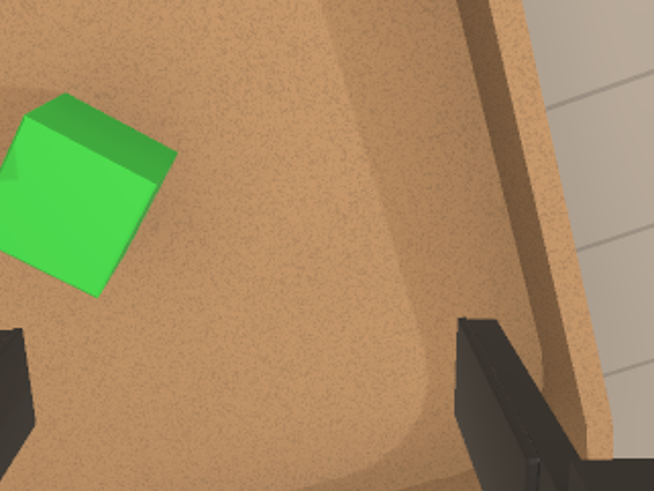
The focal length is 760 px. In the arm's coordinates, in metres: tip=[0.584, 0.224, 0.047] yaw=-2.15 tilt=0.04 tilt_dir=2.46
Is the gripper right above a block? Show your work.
Block: pixel (72, 192)
Spot straight below the gripper: (276, 153)
Gap right in the picture ≈ -0.053 m
Gap up in the picture ≈ 0.000 m
Picture right, in the arm's axes = (cos(yaw), sin(yaw)) = (cos(-2.15), sin(-2.15)) = (-0.547, -0.837)
Picture up, in the arm's axes = (-sin(yaw), cos(yaw)) = (0.837, -0.547)
Move = gap right × picture right + gap up × picture up = -0.053 × (-0.547, -0.837) + 0.000 × (0.837, -0.547) = (0.029, 0.044) m
Target = tip + move = (0.584, 0.224) + (0.029, 0.044) = (0.613, 0.268) m
Distance to move = √(0.029² + 0.044²) = 0.053 m
Lined up (within 0.02 m)? 0.053 ≥ 0.02, so no
